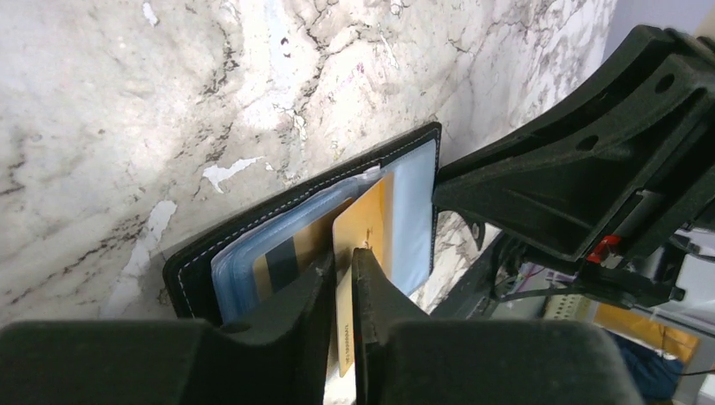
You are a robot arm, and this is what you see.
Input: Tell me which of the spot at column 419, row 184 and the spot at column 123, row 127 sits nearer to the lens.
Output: spot at column 123, row 127
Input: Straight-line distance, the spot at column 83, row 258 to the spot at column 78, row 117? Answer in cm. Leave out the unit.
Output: 3.4
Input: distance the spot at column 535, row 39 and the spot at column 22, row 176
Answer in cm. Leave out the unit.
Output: 32.5
